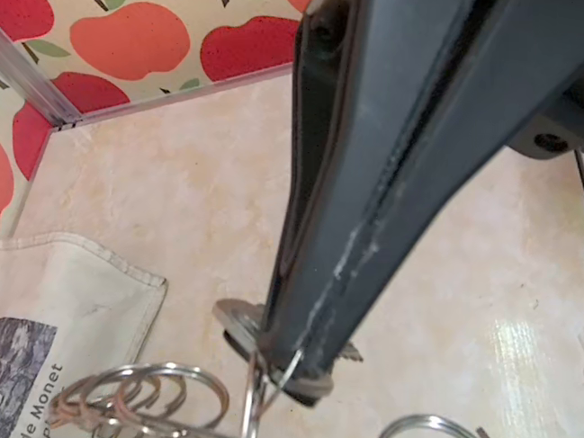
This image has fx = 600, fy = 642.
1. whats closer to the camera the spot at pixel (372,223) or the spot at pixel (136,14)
spot at pixel (372,223)
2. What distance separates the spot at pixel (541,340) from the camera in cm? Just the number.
51.6
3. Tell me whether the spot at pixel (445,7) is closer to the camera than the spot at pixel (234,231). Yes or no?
yes
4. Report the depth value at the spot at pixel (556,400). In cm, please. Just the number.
49.2
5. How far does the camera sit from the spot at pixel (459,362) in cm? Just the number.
53.1
